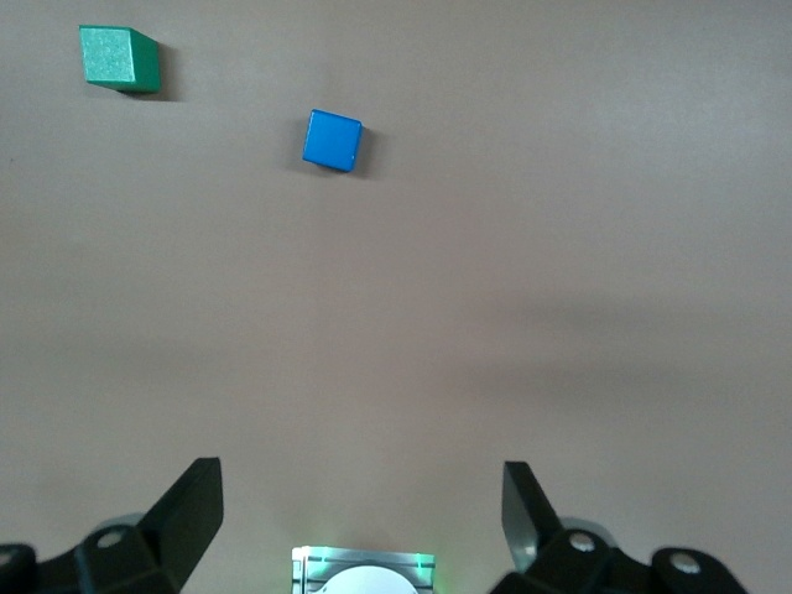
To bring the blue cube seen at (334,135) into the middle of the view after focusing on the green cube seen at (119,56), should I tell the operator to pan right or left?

right

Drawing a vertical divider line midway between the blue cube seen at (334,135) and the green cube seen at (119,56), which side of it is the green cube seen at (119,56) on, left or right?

left

